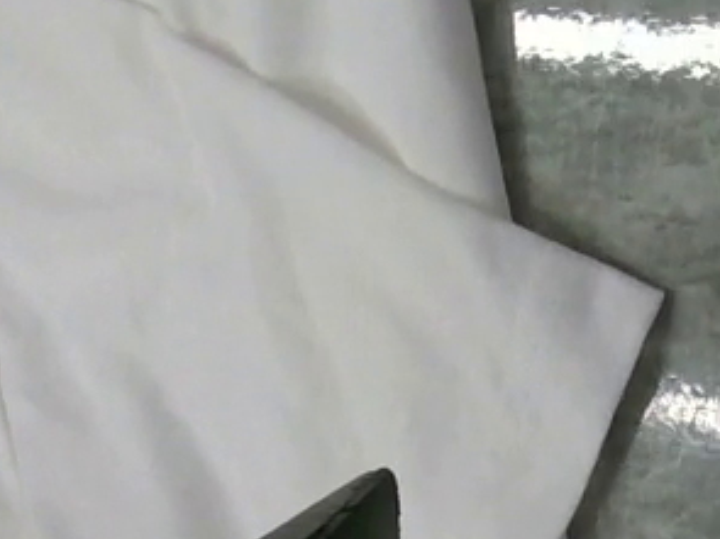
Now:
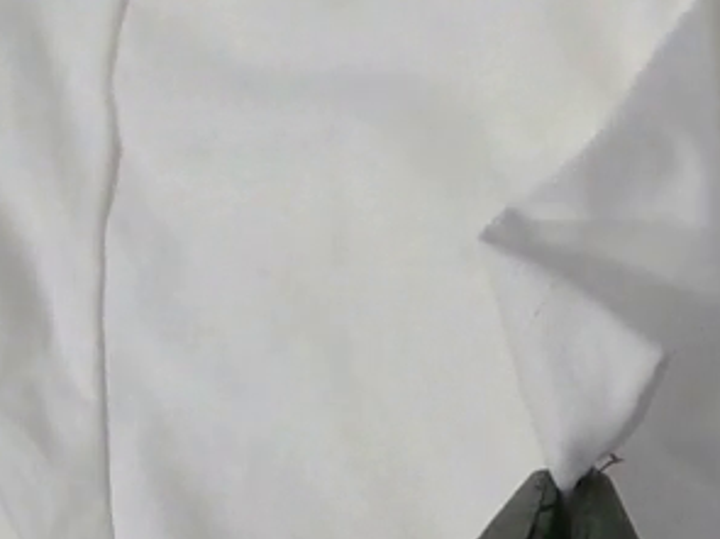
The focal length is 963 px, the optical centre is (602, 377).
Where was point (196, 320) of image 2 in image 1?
[63, 388]
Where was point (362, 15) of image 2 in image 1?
[123, 145]
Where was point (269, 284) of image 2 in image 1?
[106, 354]
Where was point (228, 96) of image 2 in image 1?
[53, 214]
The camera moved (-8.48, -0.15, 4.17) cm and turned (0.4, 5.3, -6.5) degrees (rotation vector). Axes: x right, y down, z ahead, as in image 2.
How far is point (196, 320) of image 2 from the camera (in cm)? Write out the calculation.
Same point in image 1: (63, 388)
Lens distortion: small
With the camera's turn undone = (63, 388) rotated by (-0.4, -5.3, 6.5) degrees = (-58, 326)
Parallax in x = -58 − 196 = -254 px
Pixels from centre = -58 − 602 = -660 px
Depth = (focal length × move right − pixels from centre × move ahead) / parallax = (963 × (-8.48) − (-660) × 4.17) / (-254) = (-8166.24 − (-2752.2)) / (-254) = -5414.04 / (-254) = 21.3 cm
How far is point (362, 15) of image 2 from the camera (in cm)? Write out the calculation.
Same point in image 1: (123, 145)
Lens distortion: small
With the camera's turn undone = (123, 145) rotated by (-0.4, -5.3, 6.5) degrees = (39, 80)
Parallax in x = 39 − 362 = -323 px
Pixels from centre = 39 − 602 = -563 px
Depth = (focal length × move right − pixels from centre × move ahead) / parallax = (963 × (-8.48) − (-563) × 4.17) / (-323) = (-8166.24 − (-2347.71)) / (-323) = -5818.53 / (-323) = 18.0 cm
